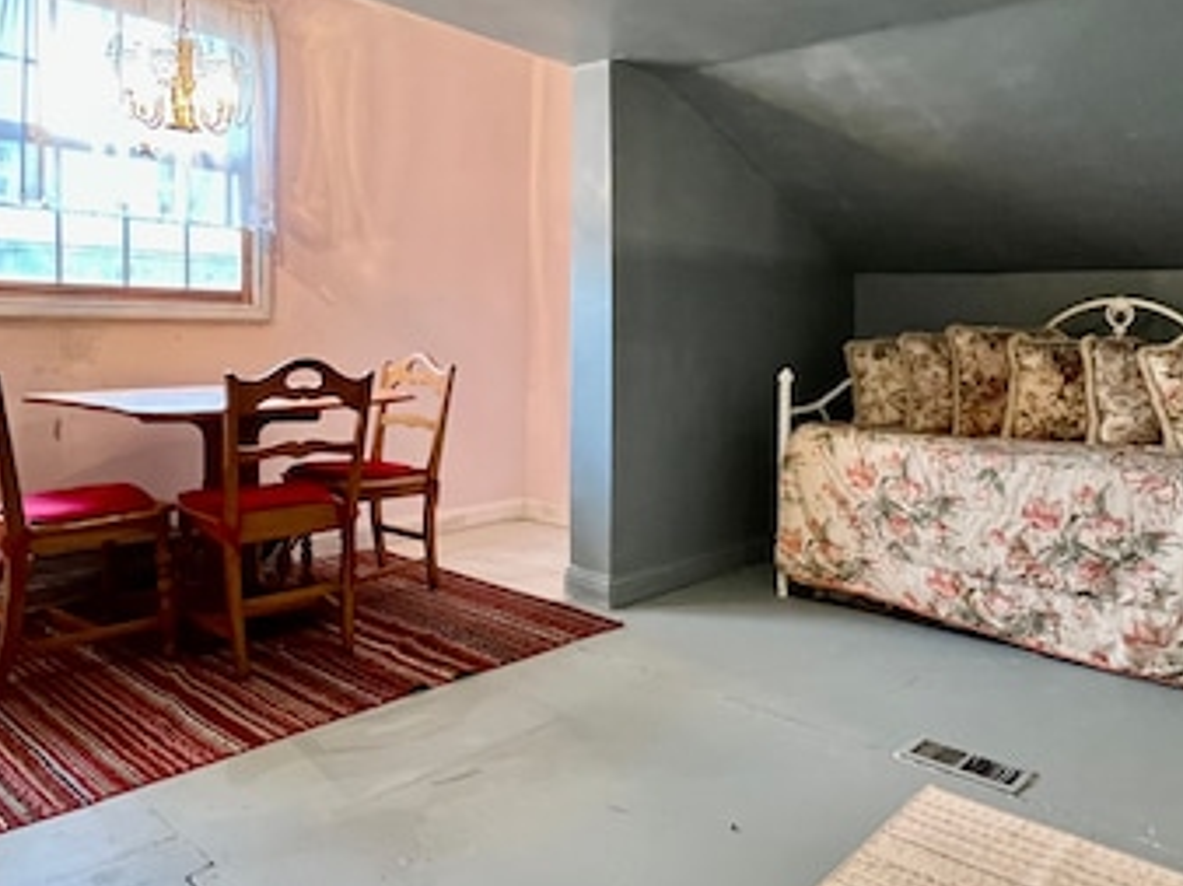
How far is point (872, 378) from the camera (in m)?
3.771
